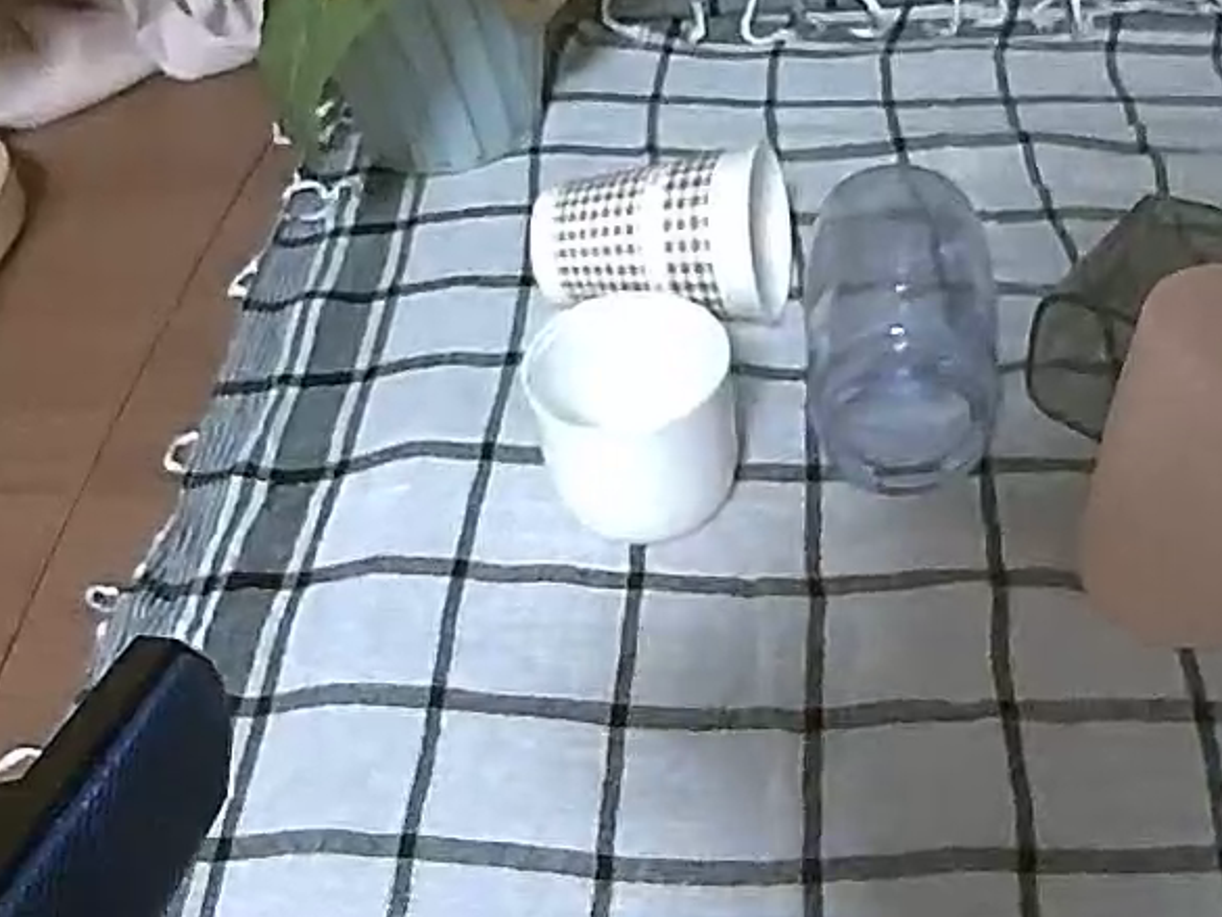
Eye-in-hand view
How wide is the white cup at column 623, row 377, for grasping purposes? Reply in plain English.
From the image, the width of the white cup at column 623, row 377 is estimated at 2.5 in.
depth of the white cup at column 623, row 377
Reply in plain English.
Relative to the camera, the white cup at column 623, row 377 sits at a depth of 16.9 in.
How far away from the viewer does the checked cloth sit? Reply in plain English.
The camera sees the checked cloth at a depth of 12.6 in.
